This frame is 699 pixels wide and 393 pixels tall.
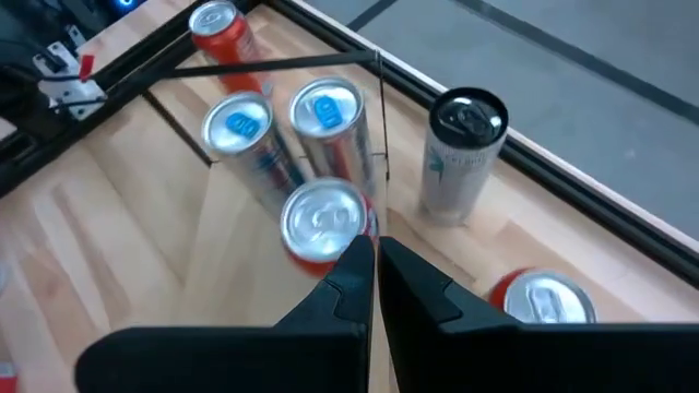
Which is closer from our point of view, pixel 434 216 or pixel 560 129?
pixel 434 216

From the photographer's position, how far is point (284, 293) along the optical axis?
12.87 inches

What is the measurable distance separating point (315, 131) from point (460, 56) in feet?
4.80

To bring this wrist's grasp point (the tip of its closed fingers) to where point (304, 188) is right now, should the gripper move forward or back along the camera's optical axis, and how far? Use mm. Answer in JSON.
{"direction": "forward", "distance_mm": 122}

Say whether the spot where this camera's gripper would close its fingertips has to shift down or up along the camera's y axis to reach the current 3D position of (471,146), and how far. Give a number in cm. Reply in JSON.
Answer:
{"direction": "up", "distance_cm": 5.0}

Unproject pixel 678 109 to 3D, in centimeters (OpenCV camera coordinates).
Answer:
(117.1, -29.6, 124.0)

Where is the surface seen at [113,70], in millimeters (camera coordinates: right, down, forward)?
(-353, -186, 529)

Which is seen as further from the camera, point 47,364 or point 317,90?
point 47,364

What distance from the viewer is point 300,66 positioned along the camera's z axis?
0.868ft

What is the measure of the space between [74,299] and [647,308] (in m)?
0.59

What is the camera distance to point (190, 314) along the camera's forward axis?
33.1 centimetres

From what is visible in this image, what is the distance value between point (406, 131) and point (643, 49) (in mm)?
1515

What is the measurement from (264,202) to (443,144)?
15.7 cm

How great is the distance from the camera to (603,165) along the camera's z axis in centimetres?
119.5

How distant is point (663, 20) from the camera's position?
4.650 ft

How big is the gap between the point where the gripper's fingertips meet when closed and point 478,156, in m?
0.17

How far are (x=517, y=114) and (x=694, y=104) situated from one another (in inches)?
23.17

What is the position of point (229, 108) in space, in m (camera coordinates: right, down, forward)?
(-0.084, -0.061, 0.254)

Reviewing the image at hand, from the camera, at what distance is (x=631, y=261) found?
0.33m

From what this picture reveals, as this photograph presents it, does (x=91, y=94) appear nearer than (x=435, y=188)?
No

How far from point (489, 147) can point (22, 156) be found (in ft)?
1.99

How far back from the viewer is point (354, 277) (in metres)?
0.08

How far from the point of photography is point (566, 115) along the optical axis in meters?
1.30

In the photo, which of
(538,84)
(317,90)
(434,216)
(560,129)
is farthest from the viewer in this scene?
(538,84)

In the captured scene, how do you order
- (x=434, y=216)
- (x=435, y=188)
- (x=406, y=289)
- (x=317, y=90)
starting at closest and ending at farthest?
(x=406, y=289) → (x=317, y=90) → (x=435, y=188) → (x=434, y=216)

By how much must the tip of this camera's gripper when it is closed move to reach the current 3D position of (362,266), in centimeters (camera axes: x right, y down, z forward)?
(-0.7, -0.2, -2.7)

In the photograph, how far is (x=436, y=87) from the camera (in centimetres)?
43.9
